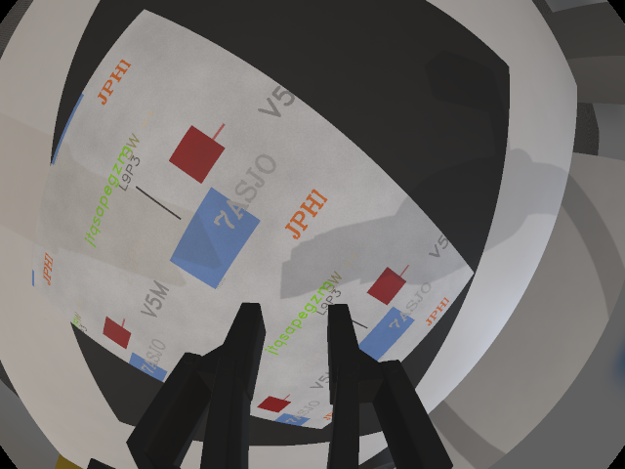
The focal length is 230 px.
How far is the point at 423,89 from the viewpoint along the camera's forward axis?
11.1 centimetres

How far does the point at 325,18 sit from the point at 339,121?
6.4 centimetres

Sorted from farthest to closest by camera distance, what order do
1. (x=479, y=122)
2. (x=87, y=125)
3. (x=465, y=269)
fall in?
(x=465, y=269), (x=479, y=122), (x=87, y=125)

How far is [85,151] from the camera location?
0.080 m

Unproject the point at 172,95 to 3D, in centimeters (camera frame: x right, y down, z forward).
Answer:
(-6.8, -6.8, 8.6)

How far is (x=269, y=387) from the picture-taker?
0.148 metres

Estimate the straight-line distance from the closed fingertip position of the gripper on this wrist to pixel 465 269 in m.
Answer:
0.140

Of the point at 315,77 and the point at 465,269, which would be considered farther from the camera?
the point at 465,269

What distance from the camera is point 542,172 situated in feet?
0.520

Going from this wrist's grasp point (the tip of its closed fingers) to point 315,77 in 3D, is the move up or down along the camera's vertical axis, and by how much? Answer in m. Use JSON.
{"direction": "up", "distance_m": 0.118}

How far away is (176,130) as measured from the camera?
0.092 meters

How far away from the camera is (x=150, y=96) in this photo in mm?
83

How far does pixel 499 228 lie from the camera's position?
6.18 inches

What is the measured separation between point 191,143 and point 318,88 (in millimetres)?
67

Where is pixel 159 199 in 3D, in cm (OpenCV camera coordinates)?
(-7.6, -1.7, 9.9)

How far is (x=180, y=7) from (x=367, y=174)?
0.477 feet

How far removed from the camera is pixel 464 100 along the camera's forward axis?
11.8cm

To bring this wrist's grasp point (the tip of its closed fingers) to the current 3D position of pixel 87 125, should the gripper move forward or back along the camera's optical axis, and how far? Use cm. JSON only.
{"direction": "back", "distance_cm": 2.8}

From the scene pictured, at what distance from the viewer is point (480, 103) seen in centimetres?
12.1

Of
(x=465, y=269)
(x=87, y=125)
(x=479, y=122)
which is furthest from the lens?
(x=465, y=269)

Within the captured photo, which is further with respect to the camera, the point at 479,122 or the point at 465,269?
the point at 465,269

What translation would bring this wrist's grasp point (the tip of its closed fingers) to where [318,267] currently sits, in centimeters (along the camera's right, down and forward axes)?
(1.2, -2.2, 2.3)

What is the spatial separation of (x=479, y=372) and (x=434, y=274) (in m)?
0.417

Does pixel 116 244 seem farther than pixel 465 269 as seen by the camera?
No

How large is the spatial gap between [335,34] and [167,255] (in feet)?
0.487

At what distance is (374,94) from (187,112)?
0.096 metres

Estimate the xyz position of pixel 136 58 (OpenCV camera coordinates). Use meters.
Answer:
(-0.093, -0.093, 0.073)
